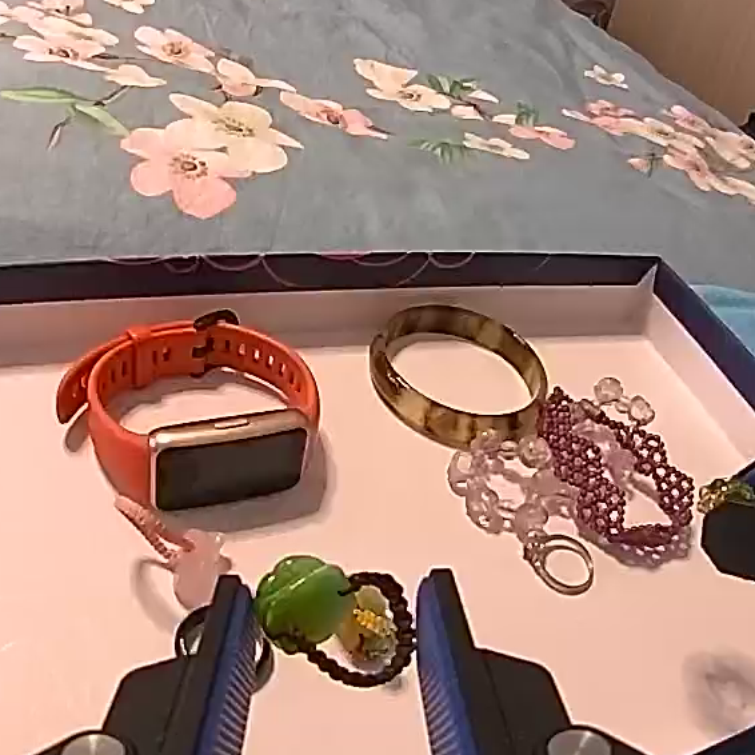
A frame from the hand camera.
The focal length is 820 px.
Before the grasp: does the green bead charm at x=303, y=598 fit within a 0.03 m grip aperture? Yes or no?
Yes.
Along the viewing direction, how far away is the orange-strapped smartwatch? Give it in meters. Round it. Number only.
0.21
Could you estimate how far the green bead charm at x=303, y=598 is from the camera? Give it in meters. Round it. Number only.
0.12
